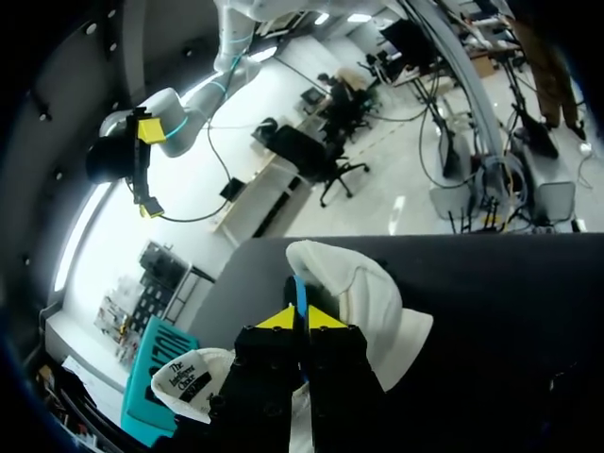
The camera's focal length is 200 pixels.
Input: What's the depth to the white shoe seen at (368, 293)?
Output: That's 0.1 meters.
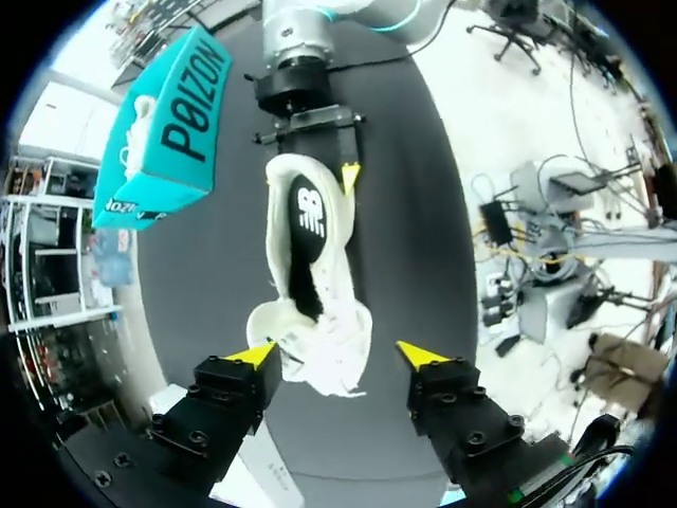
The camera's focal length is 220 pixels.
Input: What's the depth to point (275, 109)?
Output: That's 0.2 meters.
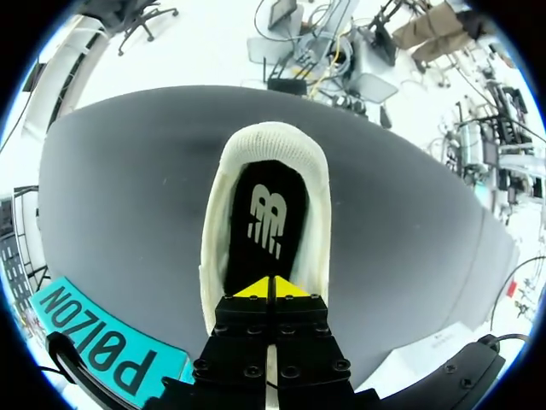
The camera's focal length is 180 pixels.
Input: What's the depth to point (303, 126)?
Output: That's 0.2 meters.
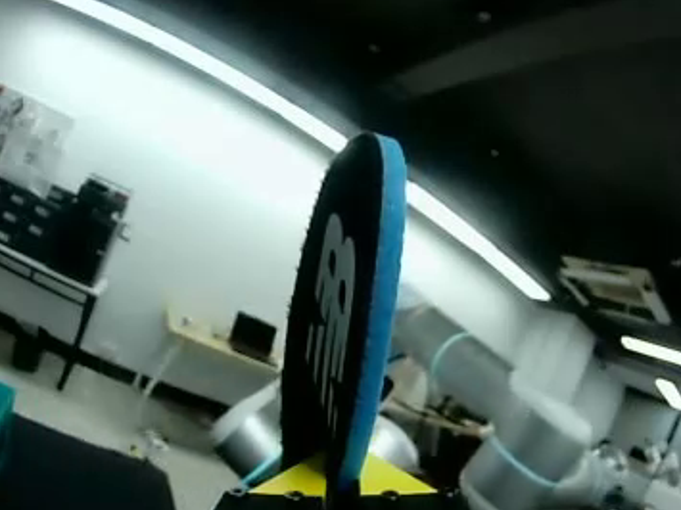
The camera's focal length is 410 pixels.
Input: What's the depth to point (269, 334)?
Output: That's 3.0 meters.
